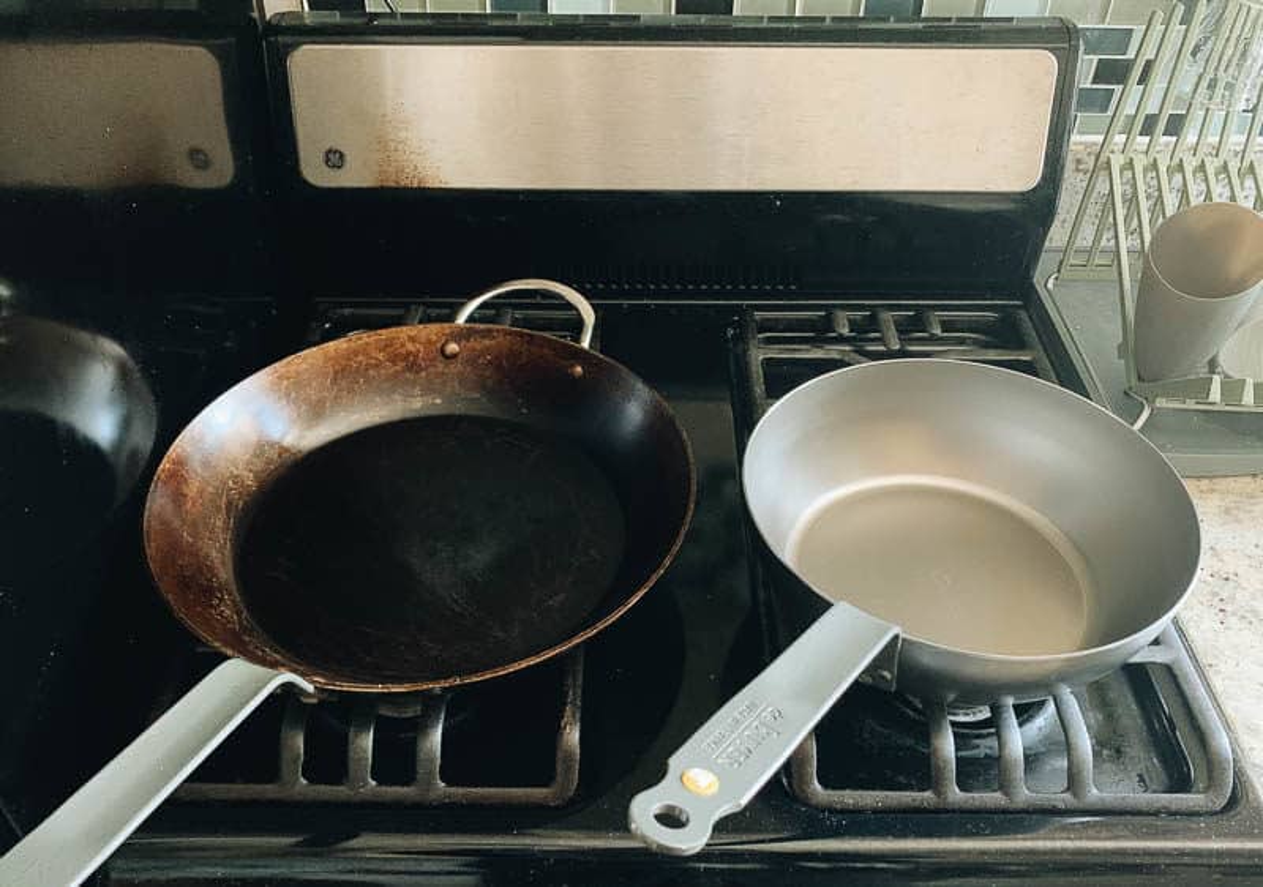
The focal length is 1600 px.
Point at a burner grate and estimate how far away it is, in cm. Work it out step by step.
Location: (1017, 747)
Endpoints: (794, 306), (1079, 808)
Apparent span = sqrt((1079 - 794)^2 + (808 - 306)^2) = 577 px
Real span ≈ 31.6 cm
Distance from the camera = focal length * real span / apparent span = 1600 * 31.6 / 577 = 87.6 cm
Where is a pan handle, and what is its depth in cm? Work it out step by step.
Location: (758, 729)
Endpoints: (641, 840), (878, 619)
Apparent span = sqrt((878 - 641)^2 + (840 - 619)^2) = 324 px
Real span ≈ 15.4 cm
Distance from the camera = focal length * real span / apparent span = 1600 * 15.4 / 324 = 76.0 cm
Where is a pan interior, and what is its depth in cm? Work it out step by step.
Location: (430, 548)
Endpoints: (240, 576), (622, 520)
Apparent span = sqrt((622 - 240)^2 + (576 - 520)^2) = 386 px
Real span ≈ 23.2 cm
Distance from the camera = focal length * real span / apparent span = 1600 * 23.2 / 386 = 96.2 cm
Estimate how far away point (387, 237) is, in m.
1.139
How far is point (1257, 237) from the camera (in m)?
1.062
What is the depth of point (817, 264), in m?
1.152
